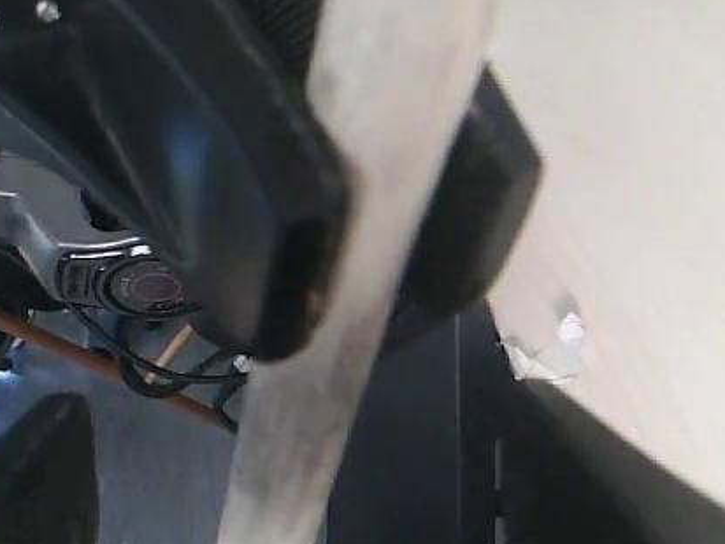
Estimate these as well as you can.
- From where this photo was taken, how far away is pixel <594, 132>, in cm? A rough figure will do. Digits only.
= 40
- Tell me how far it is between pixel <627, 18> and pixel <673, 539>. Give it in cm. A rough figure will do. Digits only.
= 36
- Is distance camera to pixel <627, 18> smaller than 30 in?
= yep
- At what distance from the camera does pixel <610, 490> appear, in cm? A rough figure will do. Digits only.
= 9
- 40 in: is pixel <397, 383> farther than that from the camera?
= nope
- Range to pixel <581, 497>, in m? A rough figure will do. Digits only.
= 0.10
